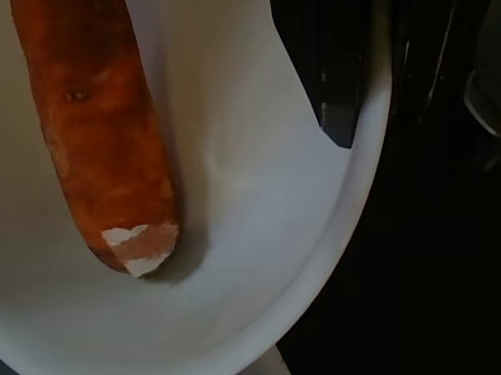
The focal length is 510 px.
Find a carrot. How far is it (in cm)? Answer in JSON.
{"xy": [85, 80], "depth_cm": 13.1}
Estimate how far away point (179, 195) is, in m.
0.15
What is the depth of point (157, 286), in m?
0.14
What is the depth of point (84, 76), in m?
0.13
